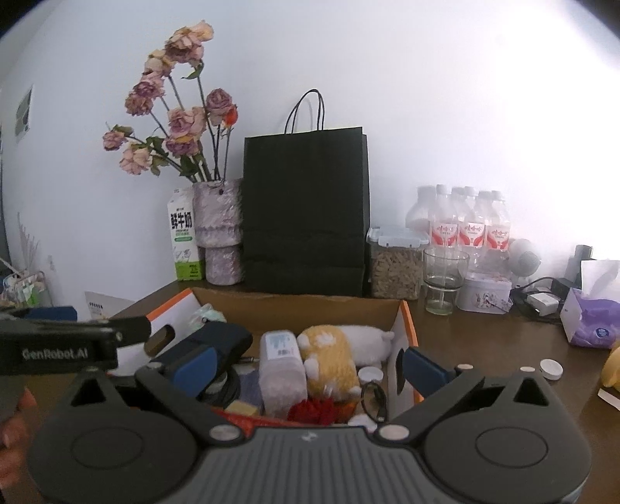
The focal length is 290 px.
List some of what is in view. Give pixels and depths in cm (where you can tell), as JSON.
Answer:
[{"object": "glass", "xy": [444, 283]}, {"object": "white bottle", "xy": [281, 368], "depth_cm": 25.6}, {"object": "food jar", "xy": [395, 264], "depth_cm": 52.4}, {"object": "dark blue pouch", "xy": [217, 337], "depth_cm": 32.0}, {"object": "white cap", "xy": [550, 368], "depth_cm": 27.9}, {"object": "purple tissue box", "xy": [593, 318]}]

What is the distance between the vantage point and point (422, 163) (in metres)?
0.545

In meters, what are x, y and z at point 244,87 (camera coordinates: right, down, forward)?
(-0.163, -0.474, 0.582)

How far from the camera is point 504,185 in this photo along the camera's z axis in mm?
501

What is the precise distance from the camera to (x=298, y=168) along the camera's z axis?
521 millimetres

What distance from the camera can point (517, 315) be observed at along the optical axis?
447mm

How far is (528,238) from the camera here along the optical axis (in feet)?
1.693

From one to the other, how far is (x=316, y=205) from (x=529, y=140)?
510mm

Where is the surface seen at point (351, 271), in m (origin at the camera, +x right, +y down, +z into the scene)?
(0.077, -0.015, 0.544)

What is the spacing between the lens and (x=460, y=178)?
53.0 cm

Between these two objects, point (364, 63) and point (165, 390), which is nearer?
point (165, 390)

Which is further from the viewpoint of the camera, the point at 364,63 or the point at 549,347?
the point at 364,63

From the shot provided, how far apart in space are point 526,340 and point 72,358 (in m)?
0.546

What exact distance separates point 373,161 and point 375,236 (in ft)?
0.596

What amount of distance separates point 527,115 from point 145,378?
750 millimetres

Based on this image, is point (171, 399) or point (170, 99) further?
point (170, 99)

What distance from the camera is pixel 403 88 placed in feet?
1.626

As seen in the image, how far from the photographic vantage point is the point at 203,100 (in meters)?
0.433
